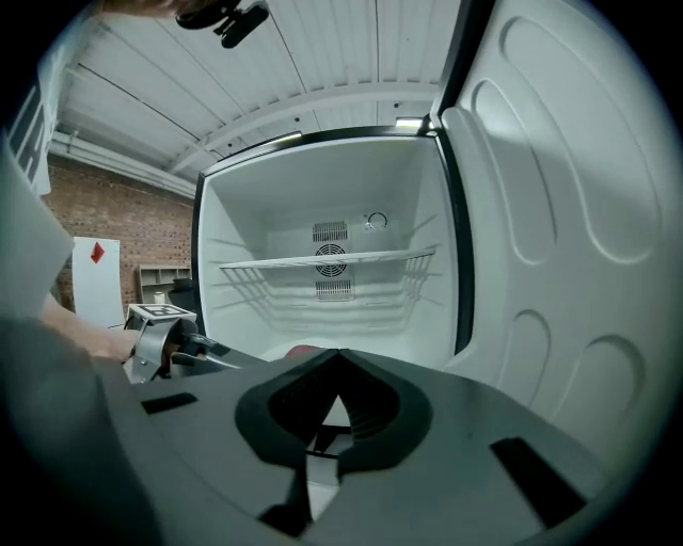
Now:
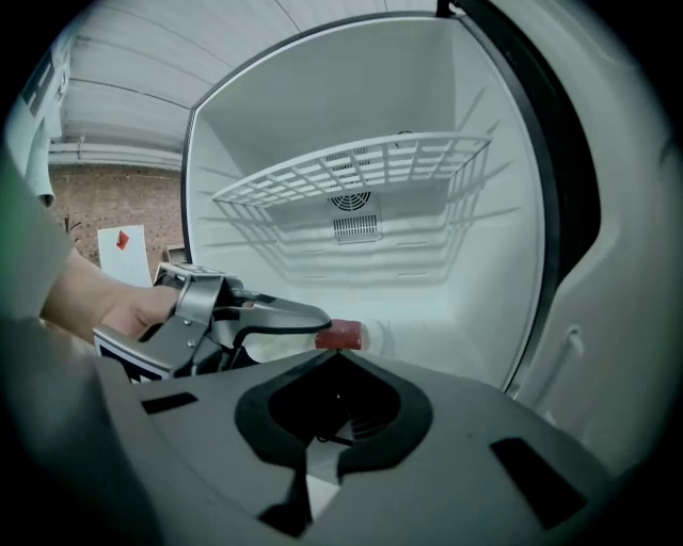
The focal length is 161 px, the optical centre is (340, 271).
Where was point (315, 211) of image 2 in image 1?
[301, 273]
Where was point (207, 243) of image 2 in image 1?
[216, 306]
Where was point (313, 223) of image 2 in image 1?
[298, 282]
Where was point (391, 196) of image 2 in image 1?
[362, 267]
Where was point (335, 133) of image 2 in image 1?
[321, 210]
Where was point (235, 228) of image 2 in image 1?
[236, 290]
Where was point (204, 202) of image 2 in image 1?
[213, 270]
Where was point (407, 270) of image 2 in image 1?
[373, 323]
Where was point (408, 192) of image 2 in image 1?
[375, 264]
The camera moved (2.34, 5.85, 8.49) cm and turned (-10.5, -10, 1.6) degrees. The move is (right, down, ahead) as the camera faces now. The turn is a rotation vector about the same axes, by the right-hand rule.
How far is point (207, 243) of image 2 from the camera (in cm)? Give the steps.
In image 1: (216, 306)
Lens distortion: too large to triangulate
Depth by eye ≈ 19.5 cm
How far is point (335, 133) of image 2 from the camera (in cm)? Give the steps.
In image 1: (321, 210)
Lens distortion: too large to triangulate
Depth by eye ≈ 26.9 cm
